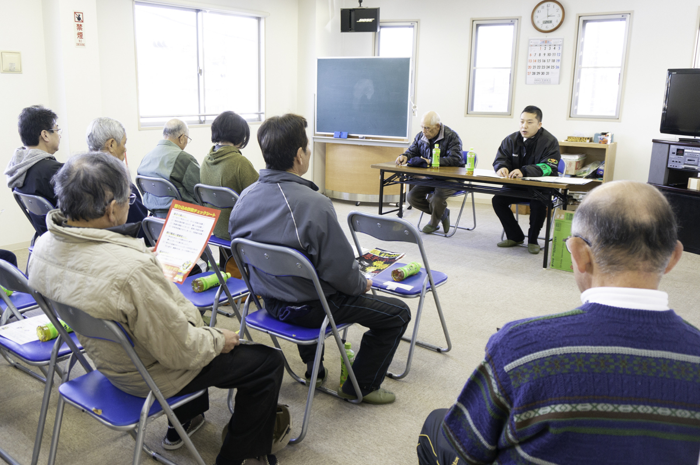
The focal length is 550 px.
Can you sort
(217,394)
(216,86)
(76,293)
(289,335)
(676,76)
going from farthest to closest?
1. (216,86)
2. (676,76)
3. (217,394)
4. (289,335)
5. (76,293)

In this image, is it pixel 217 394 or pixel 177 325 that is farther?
pixel 217 394

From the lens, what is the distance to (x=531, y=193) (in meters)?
4.50

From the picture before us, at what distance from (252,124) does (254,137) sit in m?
0.18

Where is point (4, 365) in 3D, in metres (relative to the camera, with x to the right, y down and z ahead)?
(-1.70, 0.66, 2.69)

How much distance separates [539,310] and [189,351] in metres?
2.58

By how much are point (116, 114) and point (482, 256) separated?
12.1 ft

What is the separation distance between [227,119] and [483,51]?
469cm

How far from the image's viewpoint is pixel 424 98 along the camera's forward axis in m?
7.28

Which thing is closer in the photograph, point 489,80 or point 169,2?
point 169,2

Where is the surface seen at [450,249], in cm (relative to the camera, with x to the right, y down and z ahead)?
(91, 16, 494)

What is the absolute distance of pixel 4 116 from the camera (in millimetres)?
4383

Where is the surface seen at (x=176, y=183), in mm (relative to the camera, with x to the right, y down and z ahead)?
(-1108, -315, 3486)

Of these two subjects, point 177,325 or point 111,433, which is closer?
point 177,325

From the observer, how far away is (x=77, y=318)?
1482mm

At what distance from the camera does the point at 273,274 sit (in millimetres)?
2045

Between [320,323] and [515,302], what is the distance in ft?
6.41

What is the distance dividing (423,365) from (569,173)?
13.8 ft

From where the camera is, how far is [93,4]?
468 centimetres

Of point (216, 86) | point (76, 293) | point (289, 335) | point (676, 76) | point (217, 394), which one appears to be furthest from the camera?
point (216, 86)

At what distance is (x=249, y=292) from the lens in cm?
230

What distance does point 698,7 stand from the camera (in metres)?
5.69

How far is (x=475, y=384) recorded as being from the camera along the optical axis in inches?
39.6
